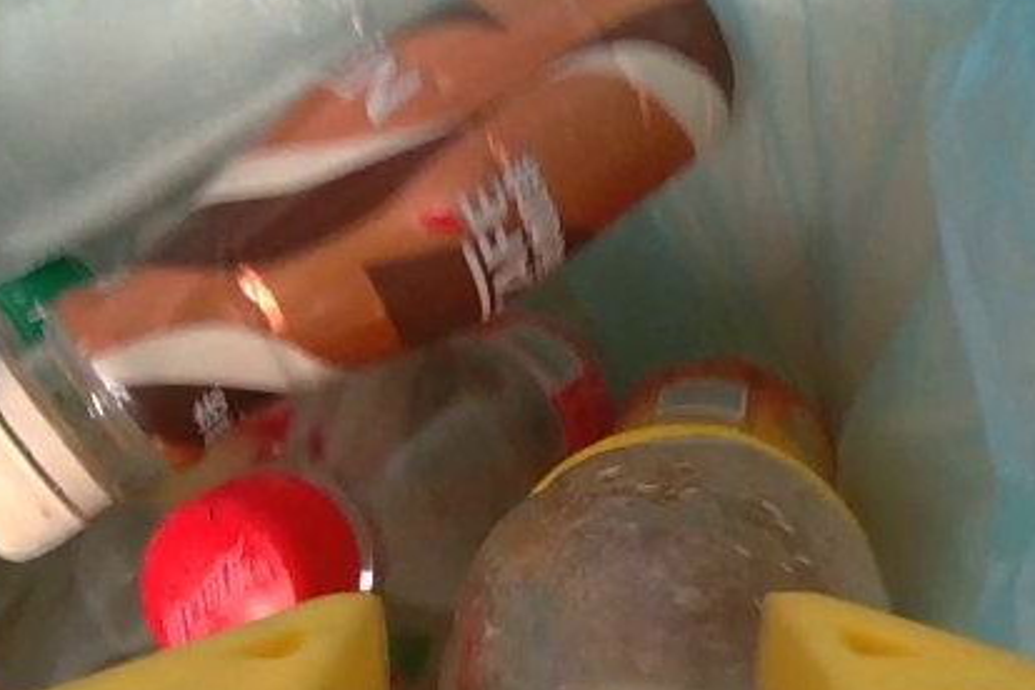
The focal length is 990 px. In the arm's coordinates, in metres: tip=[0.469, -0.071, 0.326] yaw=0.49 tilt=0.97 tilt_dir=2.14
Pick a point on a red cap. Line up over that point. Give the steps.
Red cap: pixel (261, 546)
Going straight down, the gripper lands at: (583, 657)
Offset right in the picture ≈ -0.048 m
Offset up in the picture ≈ 0.020 m
Picture right, in the arm's axes = (cos(yaw), sin(yaw)) = (cos(0.49), sin(0.49)) = (0.882, 0.471)
Picture up, in the arm's axes = (-sin(yaw), cos(yaw)) = (-0.471, 0.882)
Move = offset right * picture right + offset up * picture up = -0.048 * (0.882, 0.471) + 0.020 * (-0.471, 0.882) = (-0.052, -0.005) m
Goal = tip + move = (0.469, -0.071) + (-0.052, -0.005) = (0.417, -0.076) m
Length of the move = sqrt((-0.052)^2 + (-0.005)^2) = 0.052 m
Lined up already (within 0.02 m)? 0.052 >= 0.02, so no
